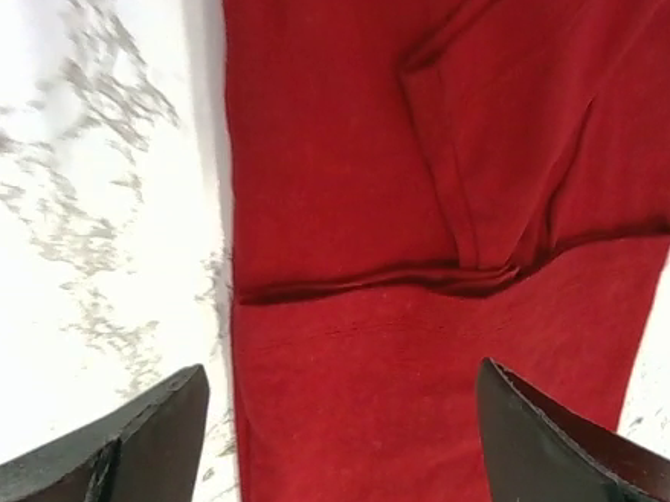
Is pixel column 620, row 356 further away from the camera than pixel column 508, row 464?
yes
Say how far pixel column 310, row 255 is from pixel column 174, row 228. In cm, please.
around 5cm
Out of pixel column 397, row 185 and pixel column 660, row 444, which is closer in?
pixel column 397, row 185
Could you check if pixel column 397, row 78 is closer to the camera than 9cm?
no
